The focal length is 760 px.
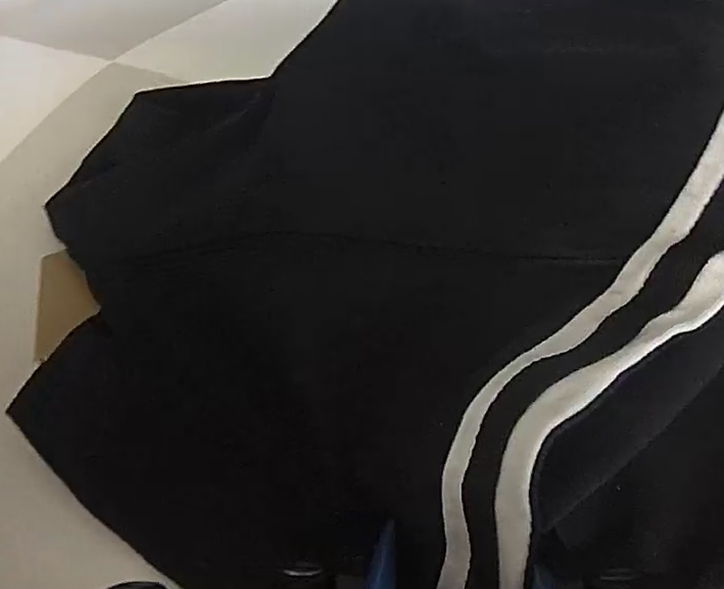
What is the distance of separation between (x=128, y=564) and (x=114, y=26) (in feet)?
0.86

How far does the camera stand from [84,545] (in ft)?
0.57

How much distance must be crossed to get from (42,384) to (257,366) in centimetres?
7.7

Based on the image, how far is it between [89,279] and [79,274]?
0.042 ft

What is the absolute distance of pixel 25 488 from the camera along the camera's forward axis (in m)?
0.19

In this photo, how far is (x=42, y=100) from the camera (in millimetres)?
296

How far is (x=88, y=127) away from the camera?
28.0 centimetres

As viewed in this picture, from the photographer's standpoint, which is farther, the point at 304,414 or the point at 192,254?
the point at 192,254

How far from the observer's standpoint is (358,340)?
16.0 cm

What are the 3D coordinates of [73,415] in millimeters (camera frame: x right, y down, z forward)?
(-77, 31, 191)

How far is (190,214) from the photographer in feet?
0.70

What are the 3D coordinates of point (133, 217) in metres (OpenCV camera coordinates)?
(-0.070, -0.024, 0.224)

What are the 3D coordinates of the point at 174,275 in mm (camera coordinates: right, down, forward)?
(-50, -5, 200)

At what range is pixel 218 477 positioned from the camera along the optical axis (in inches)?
6.29

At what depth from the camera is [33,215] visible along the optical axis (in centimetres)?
25.2

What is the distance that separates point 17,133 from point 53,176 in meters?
0.04

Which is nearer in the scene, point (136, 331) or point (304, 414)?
point (304, 414)

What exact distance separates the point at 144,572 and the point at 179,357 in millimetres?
51

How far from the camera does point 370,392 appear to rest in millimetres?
153
